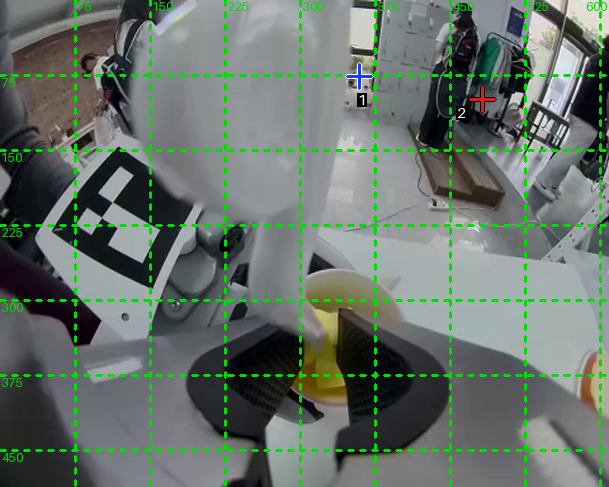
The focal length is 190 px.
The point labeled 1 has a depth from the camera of 2.2 metres.
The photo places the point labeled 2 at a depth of 1.6 metres.
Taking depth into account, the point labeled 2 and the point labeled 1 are 2.0 metres apart.
